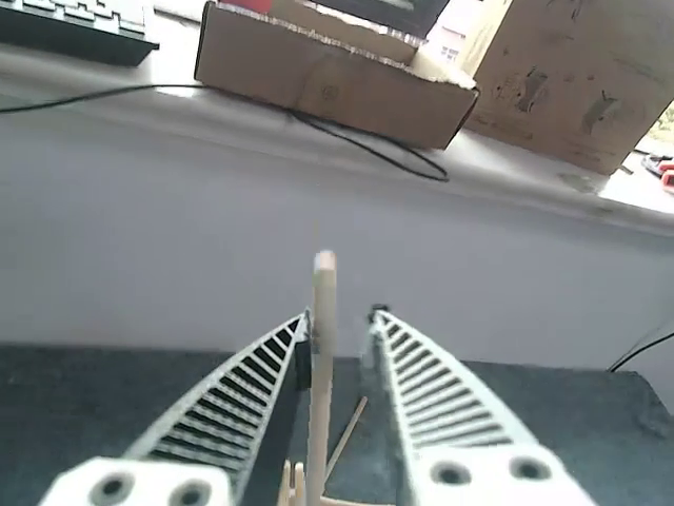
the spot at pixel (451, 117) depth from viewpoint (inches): 13
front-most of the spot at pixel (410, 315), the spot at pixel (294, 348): spot at pixel (294, 348)
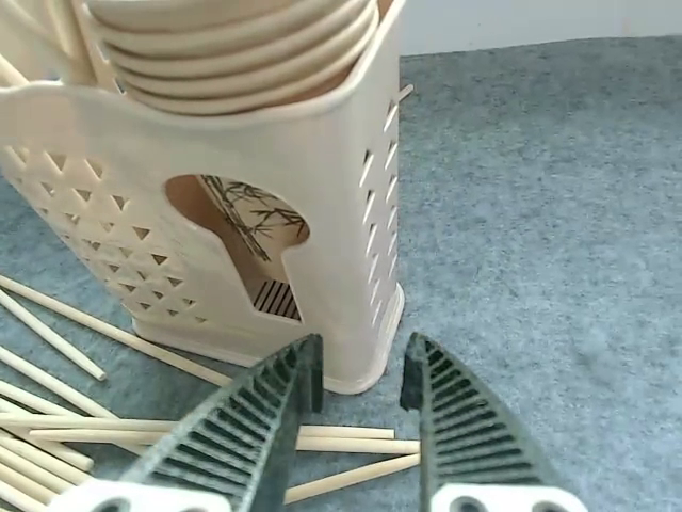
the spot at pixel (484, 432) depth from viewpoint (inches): 4
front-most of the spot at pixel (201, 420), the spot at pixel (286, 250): spot at pixel (201, 420)
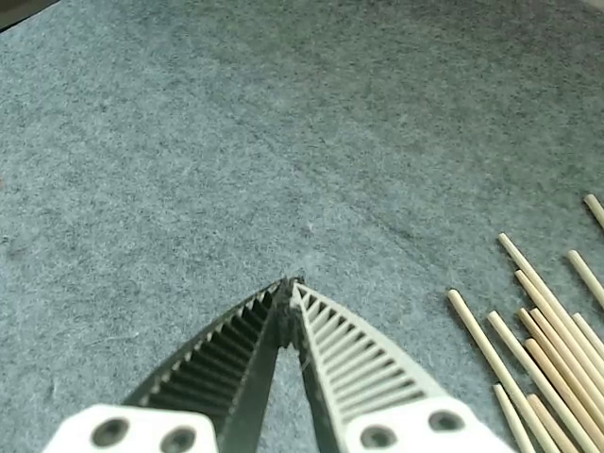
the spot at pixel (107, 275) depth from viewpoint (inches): 9
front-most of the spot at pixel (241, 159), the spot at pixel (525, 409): spot at pixel (525, 409)
